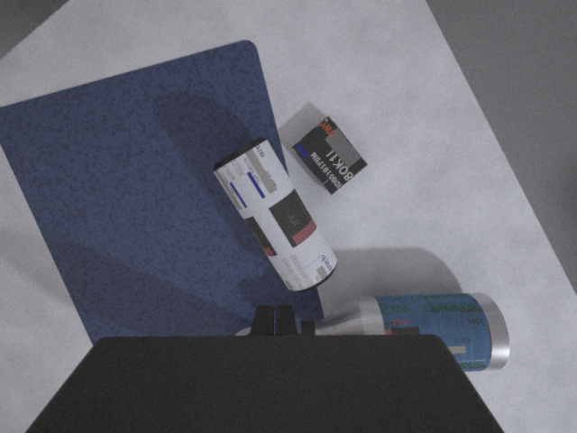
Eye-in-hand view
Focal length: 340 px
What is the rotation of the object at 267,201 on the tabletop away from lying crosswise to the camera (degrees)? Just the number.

60

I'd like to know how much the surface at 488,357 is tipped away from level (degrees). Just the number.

6

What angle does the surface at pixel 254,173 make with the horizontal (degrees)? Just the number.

14

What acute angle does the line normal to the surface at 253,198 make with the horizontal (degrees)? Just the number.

80

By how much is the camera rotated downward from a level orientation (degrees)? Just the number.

75

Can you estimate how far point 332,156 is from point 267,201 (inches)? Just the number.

3

